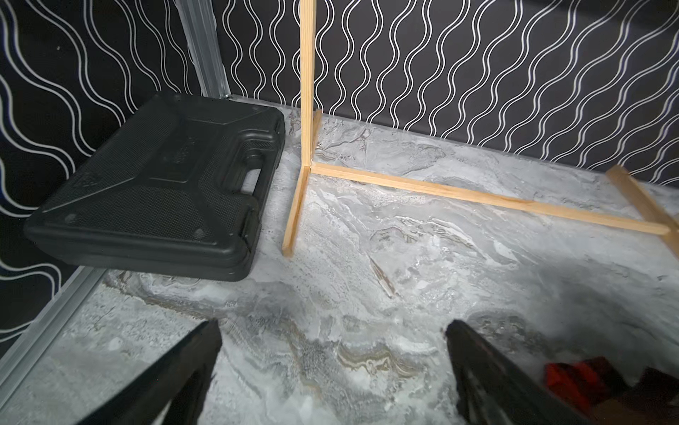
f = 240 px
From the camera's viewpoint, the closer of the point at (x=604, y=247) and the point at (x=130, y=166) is the point at (x=130, y=166).
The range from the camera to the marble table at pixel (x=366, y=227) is thirteen inches.
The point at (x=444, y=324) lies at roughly ten inches from the camera.
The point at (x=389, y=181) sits fourteen inches from the camera.
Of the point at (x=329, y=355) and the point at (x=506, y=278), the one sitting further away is the point at (x=506, y=278).
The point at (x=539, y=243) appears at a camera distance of fourteen inches.
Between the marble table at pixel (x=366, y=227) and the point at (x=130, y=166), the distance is eleven inches.
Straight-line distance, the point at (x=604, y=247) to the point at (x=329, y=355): seventeen inches.
